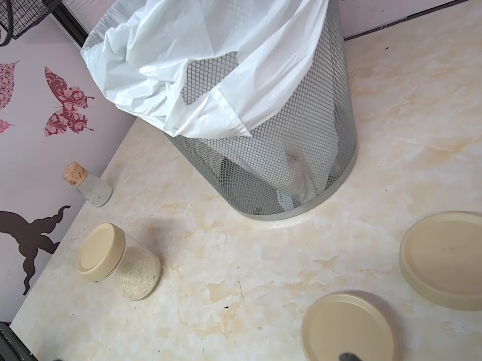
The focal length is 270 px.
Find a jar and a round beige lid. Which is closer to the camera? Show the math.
Jar: at (113, 259), depth: about 39.1 cm
Round beige lid: at (460, 255), depth: about 24.8 cm
Compare the depths: 24.8 < 39.1
Closer: round beige lid
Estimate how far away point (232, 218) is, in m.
0.448
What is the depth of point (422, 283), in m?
0.253
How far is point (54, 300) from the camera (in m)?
0.616
